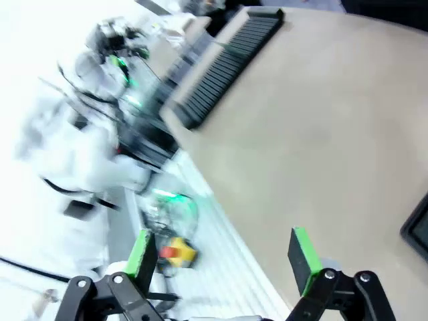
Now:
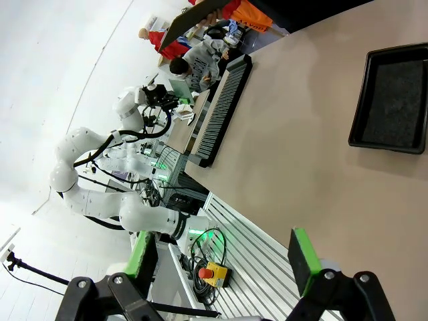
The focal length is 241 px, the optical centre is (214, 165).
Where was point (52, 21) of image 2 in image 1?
out of view
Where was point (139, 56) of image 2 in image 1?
out of view
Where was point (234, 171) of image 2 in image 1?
[231, 157]
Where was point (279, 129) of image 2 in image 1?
[308, 136]
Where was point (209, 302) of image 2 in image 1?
[169, 274]
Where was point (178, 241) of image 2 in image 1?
[143, 197]
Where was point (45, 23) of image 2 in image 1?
out of view
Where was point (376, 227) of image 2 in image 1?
out of view
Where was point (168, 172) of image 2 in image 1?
[142, 97]
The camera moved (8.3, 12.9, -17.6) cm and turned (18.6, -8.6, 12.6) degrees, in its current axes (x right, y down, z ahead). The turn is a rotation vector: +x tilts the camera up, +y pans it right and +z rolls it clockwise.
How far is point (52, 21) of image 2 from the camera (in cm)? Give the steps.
In image 1: out of view, so can't triangulate
Depth by eye ≈ 368.9 cm
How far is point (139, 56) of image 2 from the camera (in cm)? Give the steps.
In image 1: out of view, so can't triangulate
Depth by eye ≈ 475.5 cm
